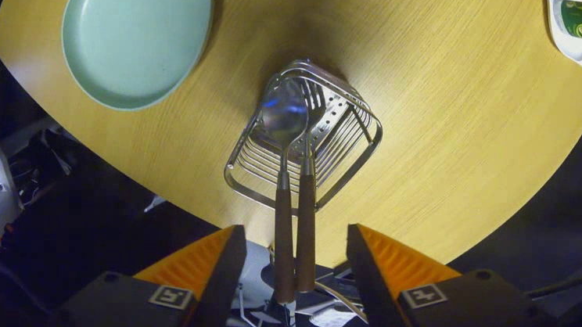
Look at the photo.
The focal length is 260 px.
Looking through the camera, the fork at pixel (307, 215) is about 15cm away.
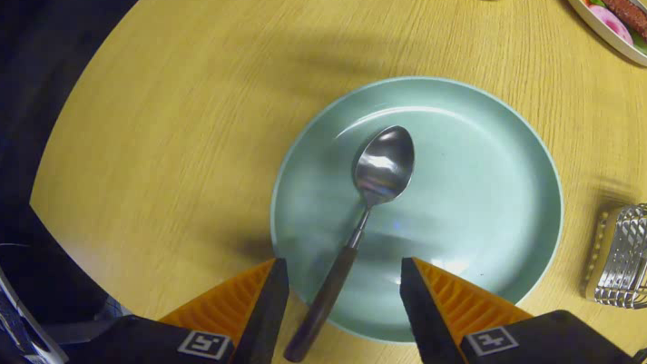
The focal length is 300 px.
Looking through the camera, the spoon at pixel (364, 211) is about 20cm away.
